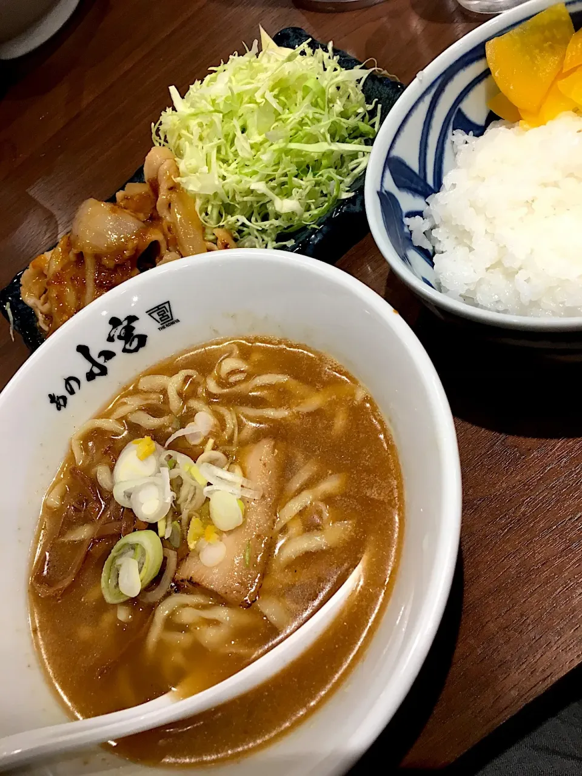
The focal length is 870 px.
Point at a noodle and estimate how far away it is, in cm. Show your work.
Pixel: (314, 542)
Edge pixels: (276, 557), (352, 526)
Apparent span = √((352 - 276)² + (557 - 526)²) = 82 px
Physical span ≈ 3.0 cm
Depth = focal length × physical span / apparent span = 870 × 3.0 / 82 = 31.8 cm
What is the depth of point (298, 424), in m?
0.341
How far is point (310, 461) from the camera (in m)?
0.332
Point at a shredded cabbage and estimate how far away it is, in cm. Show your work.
Pixel: (270, 140)
Edge pixels: (185, 187), (368, 74)
Apparent span = √((368 - 185)² + (187 - 74)²) = 215 px
Physical span ≈ 11.1 cm
Depth = focal length × physical span / apparent span = 870 × 11.1 / 215 = 44.9 cm
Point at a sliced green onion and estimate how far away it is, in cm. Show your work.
Pixel: (126, 570)
Edge pixels: (107, 601), (154, 533)
Apparent span = √((154 - 107)² + (601 - 533)²) = 83 px
Physical span ≈ 3.0 cm
Depth = focal length × physical span / apparent span = 870 × 3.0 / 83 = 31.4 cm
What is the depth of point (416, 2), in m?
0.481
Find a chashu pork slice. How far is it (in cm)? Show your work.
Pixel: (245, 536)
Edge pixels: (222, 595), (274, 443)
Apparent span = √((274 - 222)² + (595 - 443)²) = 161 px
Physical span ≈ 5.9 cm
Depth = focal length × physical span / apparent span = 870 × 5.9 / 161 = 31.9 cm
